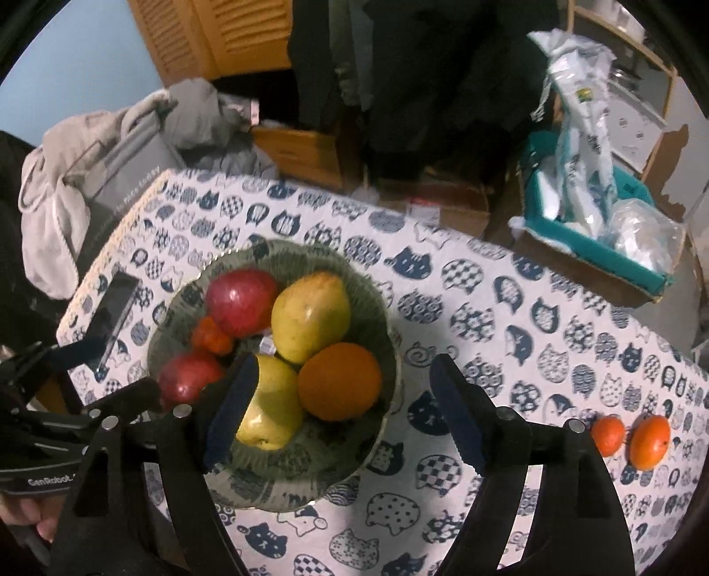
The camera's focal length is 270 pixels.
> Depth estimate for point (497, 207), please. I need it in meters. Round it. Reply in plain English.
The distance between the lens and point (497, 207) is 0.52 m.
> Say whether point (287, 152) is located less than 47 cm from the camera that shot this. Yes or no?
No
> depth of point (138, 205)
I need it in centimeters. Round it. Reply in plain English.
The range from the camera to point (138, 205) is 39 cm.
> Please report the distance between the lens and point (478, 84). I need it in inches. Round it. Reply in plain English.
In this image, the depth of point (478, 84) is roughly 13 in.
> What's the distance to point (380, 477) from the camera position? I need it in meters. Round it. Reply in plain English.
Point (380, 477) lies at roughly 0.17 m from the camera.
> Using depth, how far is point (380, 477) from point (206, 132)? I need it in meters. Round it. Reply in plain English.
A string stretched from point (380, 477) to point (206, 132) would measure 0.79 m.
